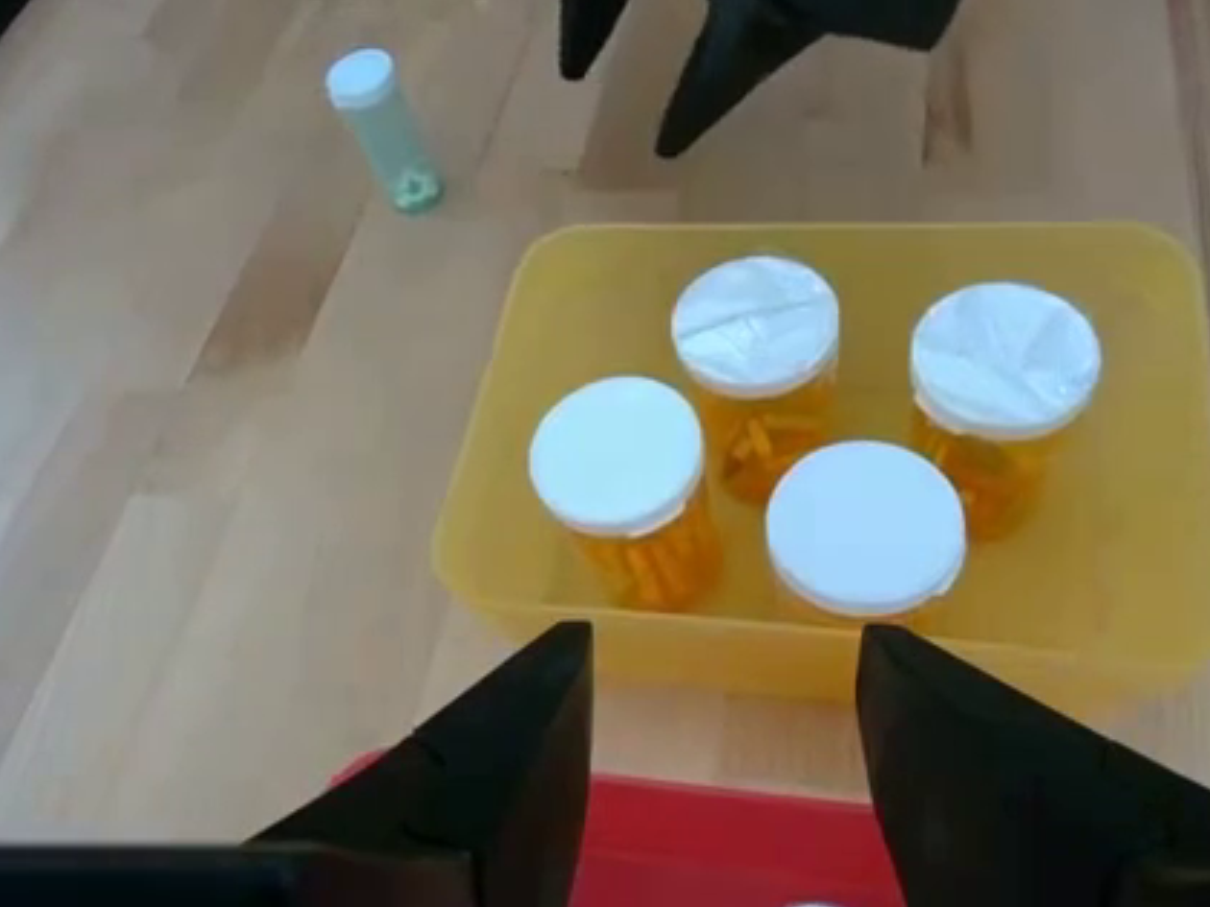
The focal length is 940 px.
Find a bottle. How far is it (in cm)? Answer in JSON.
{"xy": [364, 93], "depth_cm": 35.2}
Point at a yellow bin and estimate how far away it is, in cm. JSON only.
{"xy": [1087, 608], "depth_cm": 26.7}
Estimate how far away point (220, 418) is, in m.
0.37
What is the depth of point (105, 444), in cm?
37.0
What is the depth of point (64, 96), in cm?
50.4
